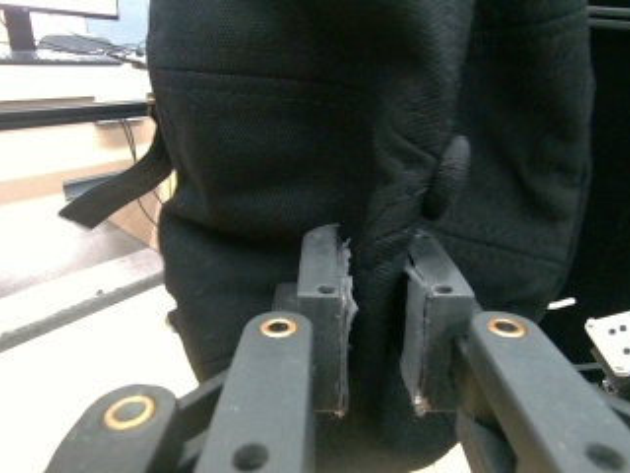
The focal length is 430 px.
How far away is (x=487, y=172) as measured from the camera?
6.83 inches

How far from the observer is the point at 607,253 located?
1074 mm

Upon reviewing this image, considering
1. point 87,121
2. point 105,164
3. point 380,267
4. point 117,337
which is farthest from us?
point 105,164

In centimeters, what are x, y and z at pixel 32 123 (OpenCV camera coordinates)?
(-63.6, -25.5, 96.6)

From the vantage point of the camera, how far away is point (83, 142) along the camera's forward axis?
1.38m

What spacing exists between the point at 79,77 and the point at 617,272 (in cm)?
165.0

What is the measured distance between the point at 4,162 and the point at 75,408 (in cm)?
112.9

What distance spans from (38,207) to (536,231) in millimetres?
1530

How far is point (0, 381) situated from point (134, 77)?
4.125 ft

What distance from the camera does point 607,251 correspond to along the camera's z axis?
3.519 ft

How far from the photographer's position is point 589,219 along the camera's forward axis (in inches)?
42.09

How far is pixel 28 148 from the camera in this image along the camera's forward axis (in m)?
1.26

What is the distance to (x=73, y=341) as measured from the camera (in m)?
0.47

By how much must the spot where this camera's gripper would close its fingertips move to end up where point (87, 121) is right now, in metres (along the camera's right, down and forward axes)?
(-0.577, -0.295, 0.954)

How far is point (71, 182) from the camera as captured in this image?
140.4cm

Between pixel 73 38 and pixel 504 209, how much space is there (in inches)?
87.17

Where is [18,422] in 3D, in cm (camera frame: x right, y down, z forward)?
(-26.1, 16.4, 37.8)

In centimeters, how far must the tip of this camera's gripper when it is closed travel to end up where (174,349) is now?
41.9

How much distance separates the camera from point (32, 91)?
1.23m

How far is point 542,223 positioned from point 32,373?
1.566ft

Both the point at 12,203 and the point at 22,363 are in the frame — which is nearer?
the point at 22,363

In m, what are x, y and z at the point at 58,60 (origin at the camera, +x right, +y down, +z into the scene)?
(-0.864, -0.593, 1.440)

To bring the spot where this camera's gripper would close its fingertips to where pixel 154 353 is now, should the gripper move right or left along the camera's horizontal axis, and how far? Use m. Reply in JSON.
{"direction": "left", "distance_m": 0.187}

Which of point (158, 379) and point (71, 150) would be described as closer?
point (158, 379)

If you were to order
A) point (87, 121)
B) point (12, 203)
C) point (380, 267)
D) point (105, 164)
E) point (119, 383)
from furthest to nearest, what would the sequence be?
point (105, 164), point (12, 203), point (87, 121), point (119, 383), point (380, 267)

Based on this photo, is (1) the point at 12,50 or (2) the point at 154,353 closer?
(2) the point at 154,353

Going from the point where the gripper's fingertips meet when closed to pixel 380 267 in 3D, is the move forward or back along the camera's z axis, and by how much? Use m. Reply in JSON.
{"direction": "back", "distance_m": 0.018}
